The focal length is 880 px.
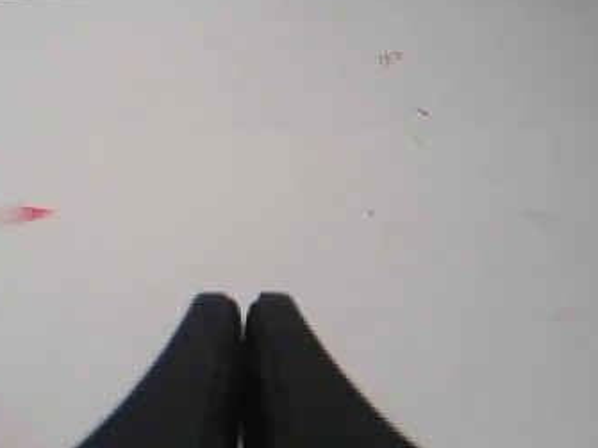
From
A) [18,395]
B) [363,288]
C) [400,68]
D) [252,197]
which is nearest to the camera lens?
[18,395]

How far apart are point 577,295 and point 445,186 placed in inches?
3.62

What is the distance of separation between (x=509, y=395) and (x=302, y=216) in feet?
0.451

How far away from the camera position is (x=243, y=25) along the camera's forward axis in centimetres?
61.5

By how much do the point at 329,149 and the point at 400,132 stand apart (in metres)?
0.043

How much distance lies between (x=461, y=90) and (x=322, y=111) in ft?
0.281

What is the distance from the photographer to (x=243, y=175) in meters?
0.473

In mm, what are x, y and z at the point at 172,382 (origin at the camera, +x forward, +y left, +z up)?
(91, 13, -16)

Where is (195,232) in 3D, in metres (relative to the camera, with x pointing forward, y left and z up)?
(0.437, 0.052, -0.005)

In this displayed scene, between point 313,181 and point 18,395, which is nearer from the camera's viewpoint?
point 18,395

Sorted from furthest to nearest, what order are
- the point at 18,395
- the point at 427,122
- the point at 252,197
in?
the point at 427,122, the point at 252,197, the point at 18,395

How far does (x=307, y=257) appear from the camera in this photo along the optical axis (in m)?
0.420

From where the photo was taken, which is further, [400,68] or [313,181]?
[400,68]

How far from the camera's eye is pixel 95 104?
53.6cm

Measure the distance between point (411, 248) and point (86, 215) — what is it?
165 millimetres

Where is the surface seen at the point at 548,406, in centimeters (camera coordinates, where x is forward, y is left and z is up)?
(35.2, -9.4, -6.9)

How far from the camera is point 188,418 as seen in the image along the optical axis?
0.084 m

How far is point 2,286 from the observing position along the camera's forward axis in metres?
0.408

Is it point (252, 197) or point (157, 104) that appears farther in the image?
point (157, 104)

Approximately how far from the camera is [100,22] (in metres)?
0.628

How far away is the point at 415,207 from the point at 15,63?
30.2 cm

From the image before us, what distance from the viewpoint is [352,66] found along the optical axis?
563 millimetres

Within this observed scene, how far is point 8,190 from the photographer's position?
468 millimetres
